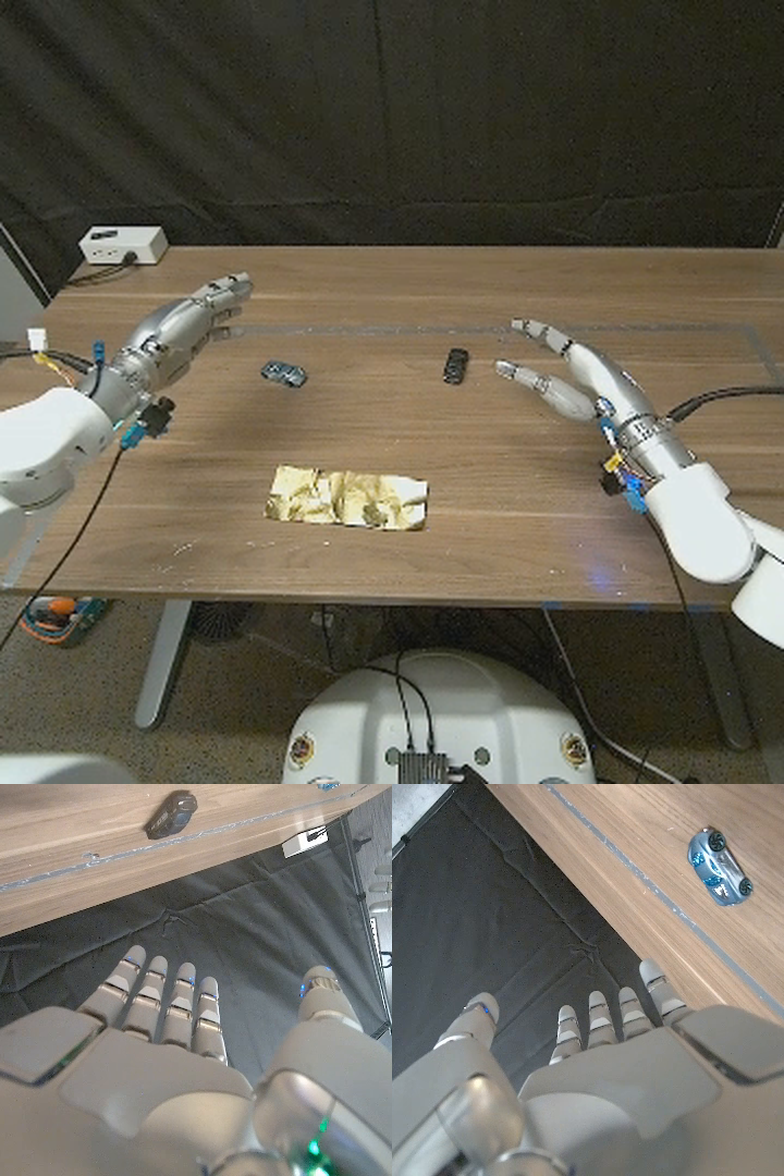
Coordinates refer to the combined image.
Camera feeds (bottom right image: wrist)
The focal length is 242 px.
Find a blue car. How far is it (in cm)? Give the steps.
Pixel: (720, 867)
Opposite edges: (697, 833), (738, 903)
Apparent span = sqrt((738 - 697)^2 + (903 - 833)^2) = 81 px
Physical span: about 7.1 cm
Depth = focal length * physical span / apparent span = 242 * 7.1 / 81 = 21.2 cm
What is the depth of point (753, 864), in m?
0.21
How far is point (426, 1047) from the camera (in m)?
0.69
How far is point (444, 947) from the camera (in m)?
0.75
